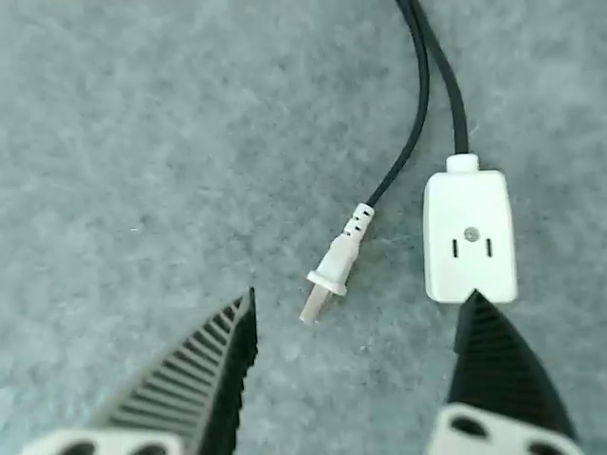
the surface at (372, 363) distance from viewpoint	180 mm.
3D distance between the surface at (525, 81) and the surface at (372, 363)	126 mm.
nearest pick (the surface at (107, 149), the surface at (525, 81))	The surface at (525, 81).
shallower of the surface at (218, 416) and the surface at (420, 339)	The surface at (218, 416).
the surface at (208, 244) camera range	192 mm.
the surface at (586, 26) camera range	159 mm.
